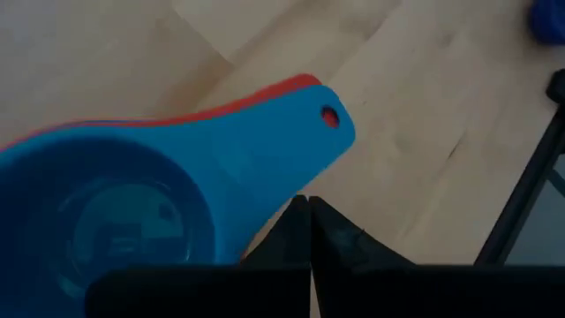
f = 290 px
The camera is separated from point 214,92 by 15.5 centimeters.
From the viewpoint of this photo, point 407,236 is 17.5 centimeters away.
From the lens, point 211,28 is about 15.9 centimeters away.
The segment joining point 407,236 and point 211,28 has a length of 16.8 centimeters.
